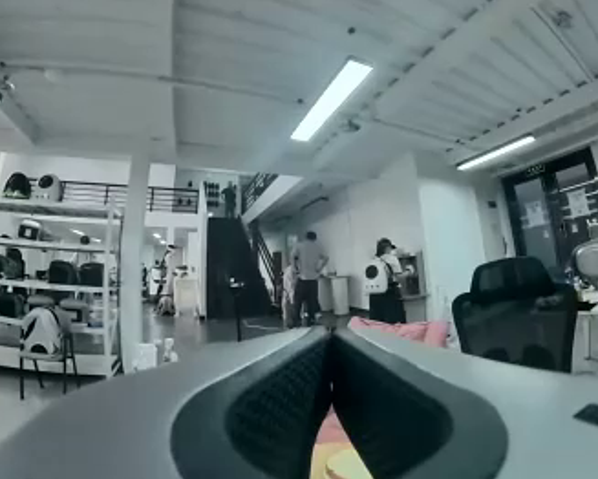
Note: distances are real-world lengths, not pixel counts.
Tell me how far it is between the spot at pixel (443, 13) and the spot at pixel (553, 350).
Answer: 2.14 m
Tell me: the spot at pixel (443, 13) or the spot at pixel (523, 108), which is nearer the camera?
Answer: the spot at pixel (443, 13)
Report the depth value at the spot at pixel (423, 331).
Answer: 1.47 m
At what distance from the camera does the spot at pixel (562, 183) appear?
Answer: 3.42 m
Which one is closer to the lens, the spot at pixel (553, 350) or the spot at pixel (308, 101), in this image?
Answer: the spot at pixel (553, 350)
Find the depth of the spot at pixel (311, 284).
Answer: 4.50 m
